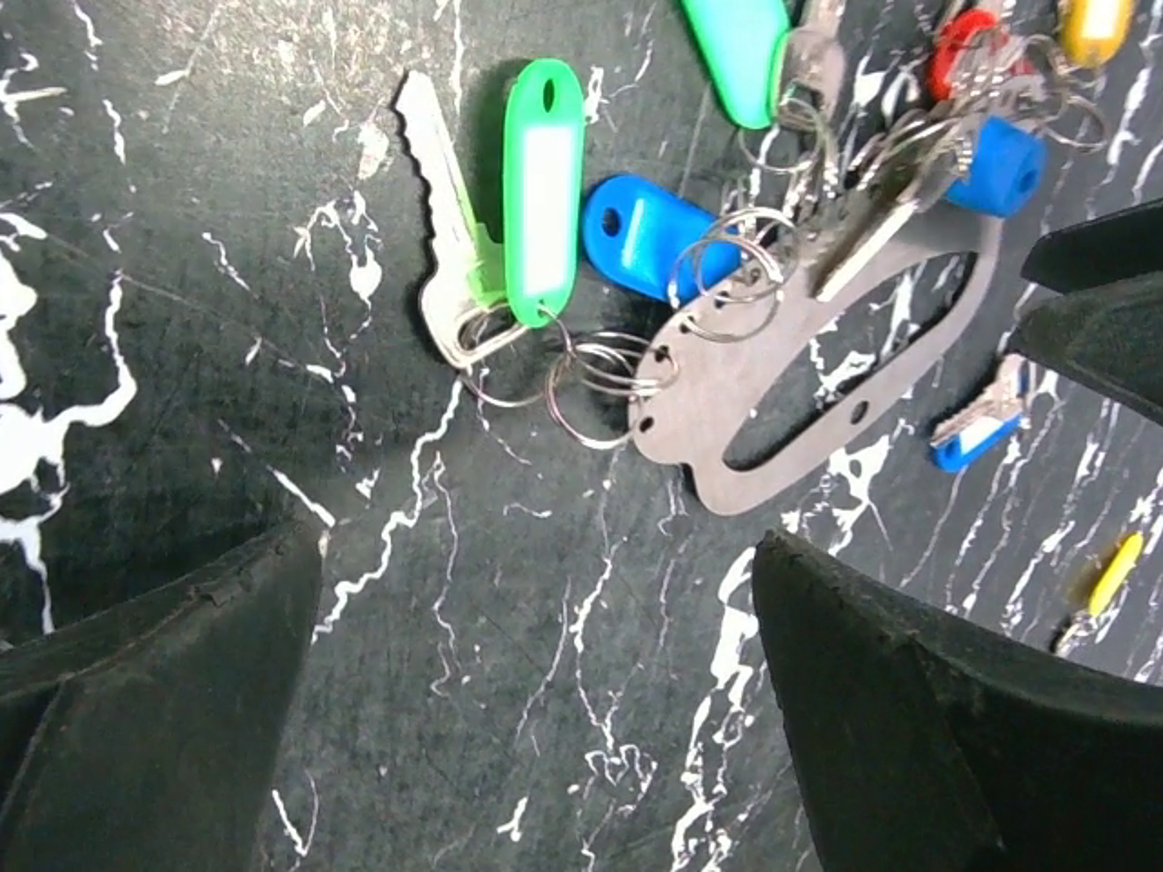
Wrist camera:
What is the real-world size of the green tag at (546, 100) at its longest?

4.8 centimeters

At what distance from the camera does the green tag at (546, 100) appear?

14.3 centimeters

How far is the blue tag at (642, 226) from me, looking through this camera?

16.1 centimeters

